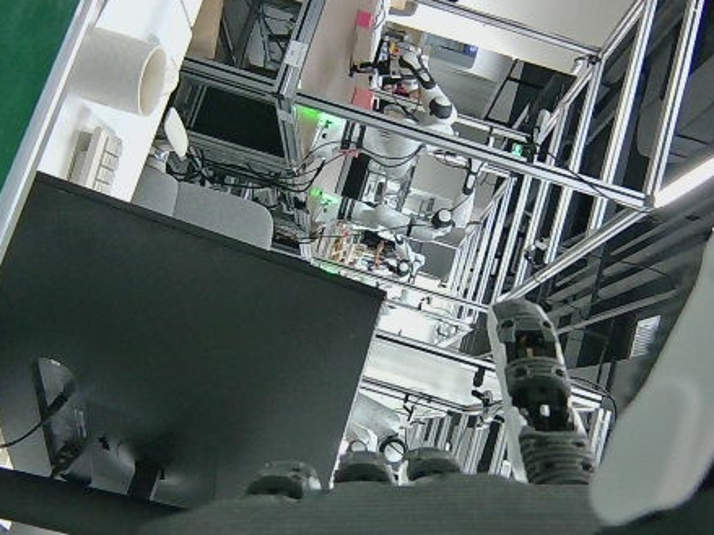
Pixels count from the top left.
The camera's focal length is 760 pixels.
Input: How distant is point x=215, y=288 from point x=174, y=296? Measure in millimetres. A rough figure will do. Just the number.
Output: 35
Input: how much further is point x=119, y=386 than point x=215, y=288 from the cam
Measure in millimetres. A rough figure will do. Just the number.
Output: 94
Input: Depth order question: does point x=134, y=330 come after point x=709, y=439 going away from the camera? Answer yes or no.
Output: Yes
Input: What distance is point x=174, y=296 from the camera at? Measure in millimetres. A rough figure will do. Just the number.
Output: 543
